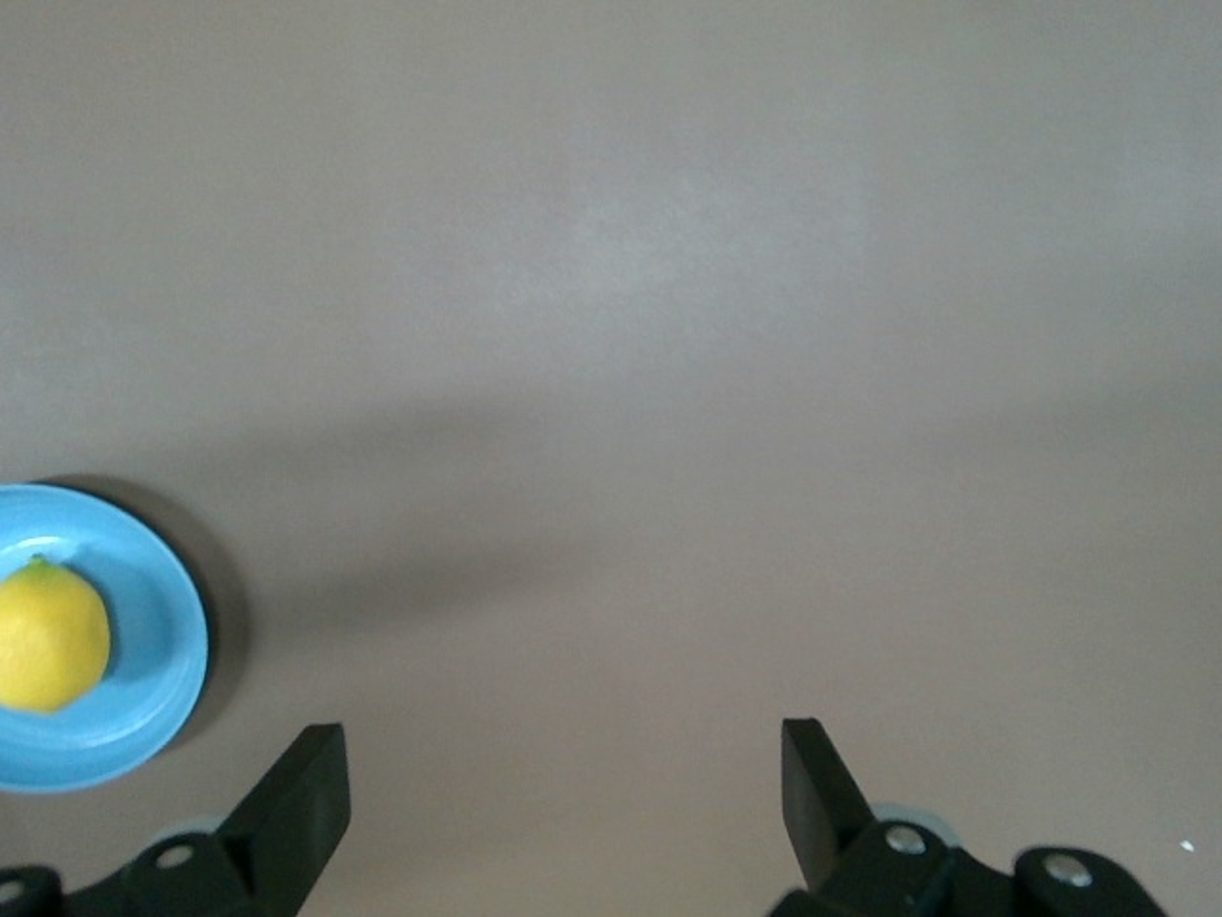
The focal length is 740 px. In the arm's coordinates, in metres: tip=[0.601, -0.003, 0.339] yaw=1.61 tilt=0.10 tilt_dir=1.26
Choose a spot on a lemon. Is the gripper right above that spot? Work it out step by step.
Lemon: at (52, 616)
Spot straight below the gripper: (545, 474)
Gap right in the image ≈ -0.290 m
Gap up in the image ≈ -0.067 m
Image right, in the arm's axes = (cos(yaw), sin(yaw)) = (cos(1.61), sin(1.61)) = (-0.039, 0.999)
Image up, in the arm's axes = (-sin(yaw), cos(yaw)) = (-0.999, -0.039)
Move = gap right × image right + gap up × image up = -0.290 × (-0.039, 0.999) + (-0.067) × (-0.999, -0.039) = (0.078, -0.287) m
Target = tip + move = (0.601, -0.003) + (0.078, -0.287) = (0.679, -0.290) m
Length of the move = √(0.078² + (-0.287)²) = 0.297 m
Lined up (within 0.02 m)? 0.297 ≥ 0.02, so no
